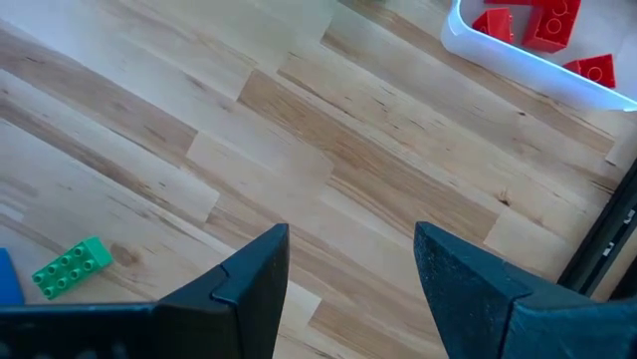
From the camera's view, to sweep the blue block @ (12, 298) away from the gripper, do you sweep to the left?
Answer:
yes
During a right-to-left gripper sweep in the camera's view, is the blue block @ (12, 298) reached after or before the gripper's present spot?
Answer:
after
